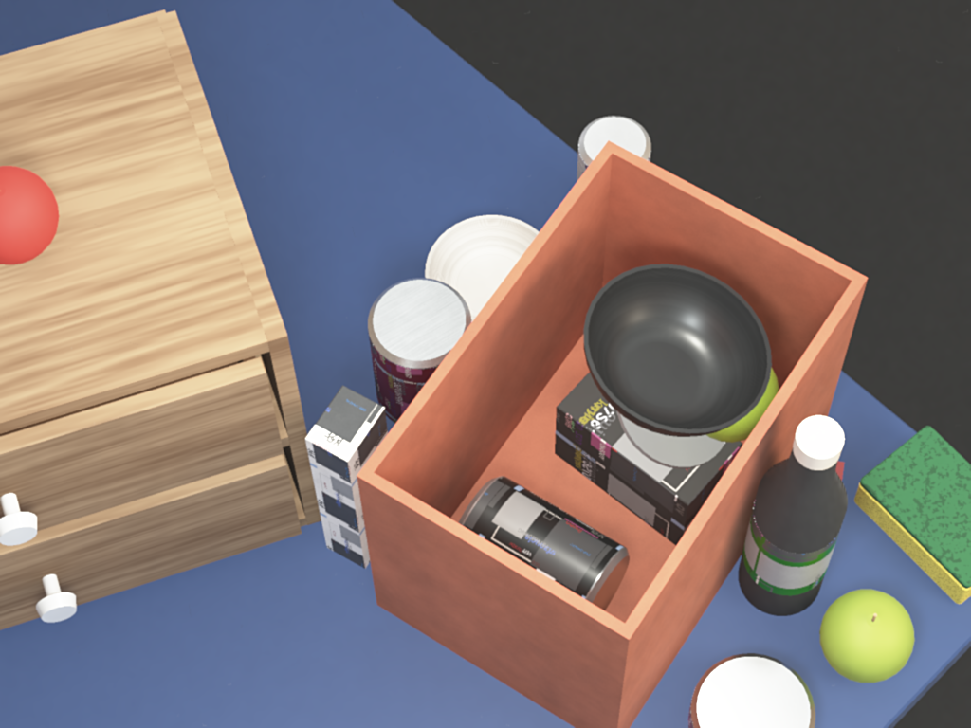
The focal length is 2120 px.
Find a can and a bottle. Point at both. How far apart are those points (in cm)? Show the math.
Can: pixel (412, 337), depth ≈ 150.3 cm
Bottle: pixel (795, 522), depth ≈ 138.7 cm
Offset in the image plane ≈ 28.1 cm
Depth offset = 150.3 − 138.7 = 11.6 cm
Distance = √(offset in the image plane² + depth offset²) = √(28.1² + 11.6²) = 30.4 cm
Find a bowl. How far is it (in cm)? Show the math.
Pixel: (676, 350)
Edges: (584, 350), (770, 350)
Span in pixels = 770 − 584 = 186 px
Physical span ≈ 12.5 cm
Distance = focal length × physical span ÷ span in pixels = 2120 × 12.5 ÷ 186 = 142.5 cm
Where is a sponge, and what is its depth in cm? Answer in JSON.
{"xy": [925, 508], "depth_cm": 151.6}
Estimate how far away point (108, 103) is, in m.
1.393
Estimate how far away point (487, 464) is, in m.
1.571
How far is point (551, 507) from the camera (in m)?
1.490
